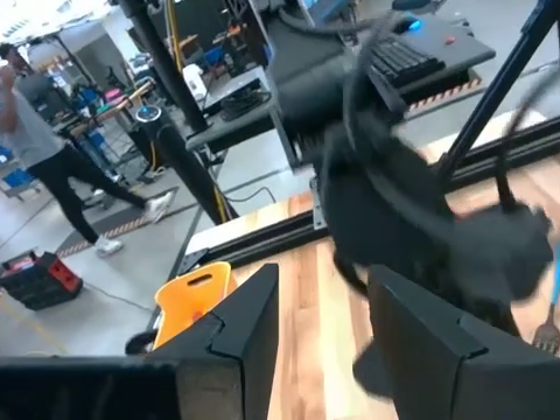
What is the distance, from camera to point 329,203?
7.54 inches

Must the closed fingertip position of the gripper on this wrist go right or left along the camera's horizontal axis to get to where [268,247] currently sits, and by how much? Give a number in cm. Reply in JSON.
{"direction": "left", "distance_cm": 3.3}

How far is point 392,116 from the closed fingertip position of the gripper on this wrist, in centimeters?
15.7

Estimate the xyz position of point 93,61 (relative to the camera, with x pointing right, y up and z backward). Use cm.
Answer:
(-226.0, 180.7, -463.5)

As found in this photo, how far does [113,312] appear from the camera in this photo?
2493 mm

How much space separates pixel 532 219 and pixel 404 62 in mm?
800

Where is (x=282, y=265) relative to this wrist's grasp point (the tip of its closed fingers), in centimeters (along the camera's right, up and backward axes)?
(-0.8, -7.8, -55.7)

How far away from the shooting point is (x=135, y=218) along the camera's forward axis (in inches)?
144.22

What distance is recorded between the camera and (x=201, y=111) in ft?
3.514

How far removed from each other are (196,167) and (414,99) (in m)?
1.333

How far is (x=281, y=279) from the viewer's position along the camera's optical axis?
63.8cm

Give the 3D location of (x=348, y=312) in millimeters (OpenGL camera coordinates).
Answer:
(94, -141, -518)

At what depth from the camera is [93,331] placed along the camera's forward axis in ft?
7.896

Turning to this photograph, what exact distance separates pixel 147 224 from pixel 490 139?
319.5cm

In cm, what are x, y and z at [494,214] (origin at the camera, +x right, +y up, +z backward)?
(13.0, -0.3, -22.5)

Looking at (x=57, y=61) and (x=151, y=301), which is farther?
(x=57, y=61)

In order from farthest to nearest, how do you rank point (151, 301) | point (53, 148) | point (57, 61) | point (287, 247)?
1. point (57, 61)
2. point (53, 148)
3. point (151, 301)
4. point (287, 247)

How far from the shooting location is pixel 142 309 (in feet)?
7.781

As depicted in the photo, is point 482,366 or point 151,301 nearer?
point 482,366

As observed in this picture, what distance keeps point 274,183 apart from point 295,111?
8.702 feet

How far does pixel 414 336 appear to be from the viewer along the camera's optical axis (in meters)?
0.073

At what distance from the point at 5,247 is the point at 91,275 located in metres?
2.011

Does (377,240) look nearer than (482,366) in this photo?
No

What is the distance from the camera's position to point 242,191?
304.9cm

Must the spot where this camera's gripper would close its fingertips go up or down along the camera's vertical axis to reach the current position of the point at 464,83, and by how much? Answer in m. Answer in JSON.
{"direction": "up", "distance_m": 0.315}

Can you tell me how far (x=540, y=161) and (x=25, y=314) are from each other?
11.709 feet

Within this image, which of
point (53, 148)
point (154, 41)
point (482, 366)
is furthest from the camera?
point (53, 148)
